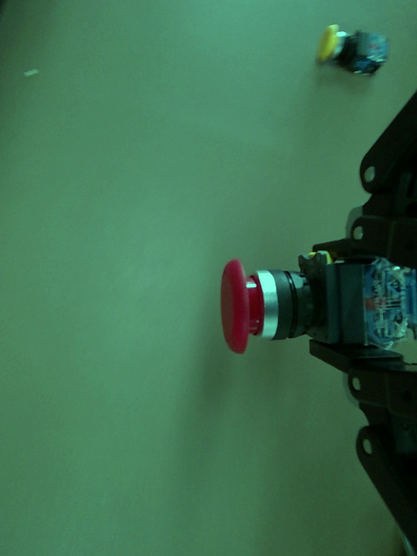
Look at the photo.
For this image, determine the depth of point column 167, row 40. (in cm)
41.8 cm.
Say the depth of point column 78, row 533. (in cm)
34.7 cm.
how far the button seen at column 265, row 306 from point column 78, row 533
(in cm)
37.2 cm.
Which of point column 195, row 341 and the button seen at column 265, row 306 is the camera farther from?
Point column 195, row 341.
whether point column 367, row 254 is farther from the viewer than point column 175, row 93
No.
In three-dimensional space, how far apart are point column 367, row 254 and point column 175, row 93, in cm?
37.5 cm.
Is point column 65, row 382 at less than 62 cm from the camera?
Yes.
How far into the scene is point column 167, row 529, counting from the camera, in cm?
35.7 cm.
